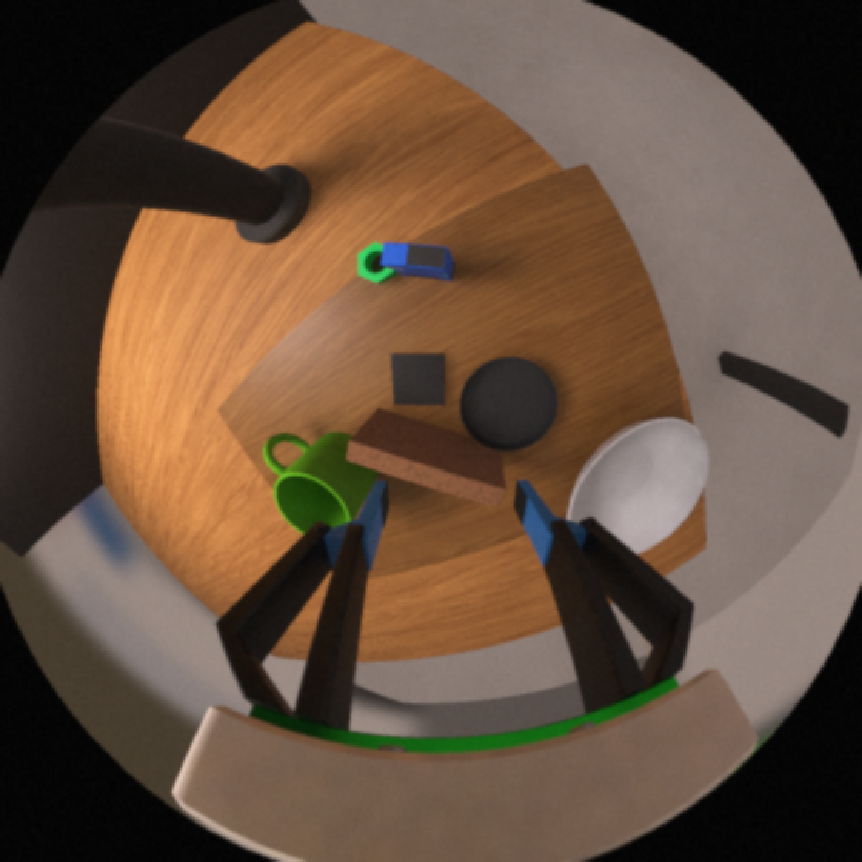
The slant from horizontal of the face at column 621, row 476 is 0°.
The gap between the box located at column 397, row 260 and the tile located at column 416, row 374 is 6cm.
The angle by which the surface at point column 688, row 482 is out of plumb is 30°.
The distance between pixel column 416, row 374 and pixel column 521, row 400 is 10cm.
